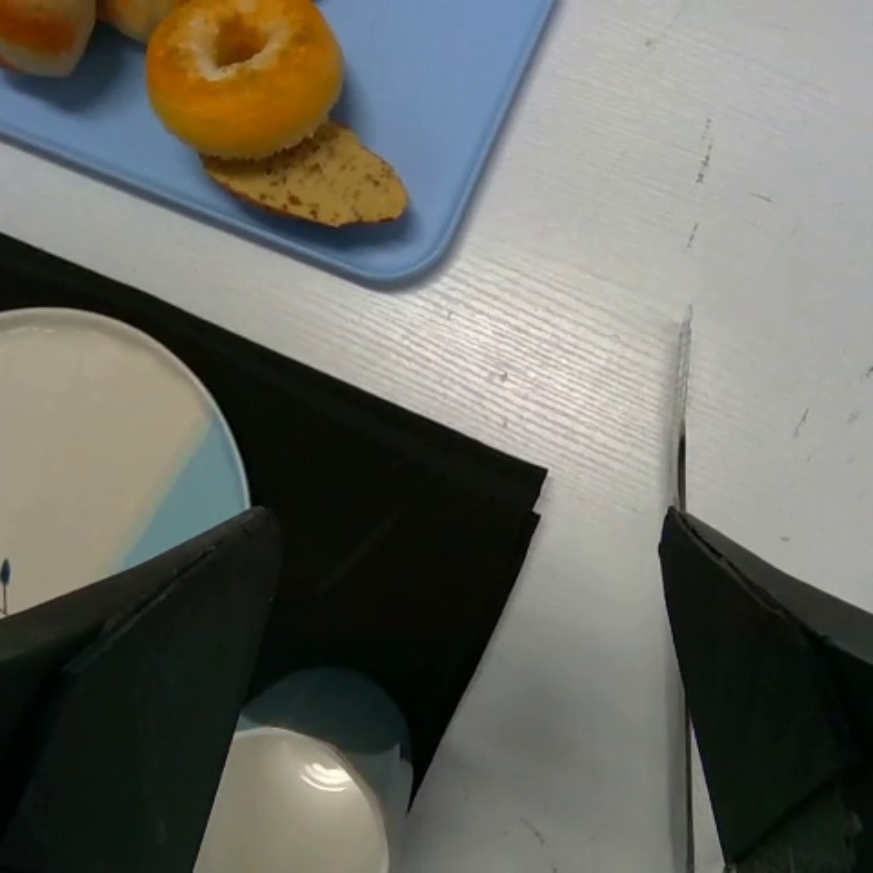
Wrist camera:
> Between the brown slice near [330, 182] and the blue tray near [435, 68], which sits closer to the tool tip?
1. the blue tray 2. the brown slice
2
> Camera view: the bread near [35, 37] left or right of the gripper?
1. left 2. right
1
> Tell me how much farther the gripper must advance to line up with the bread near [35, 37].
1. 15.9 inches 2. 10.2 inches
2
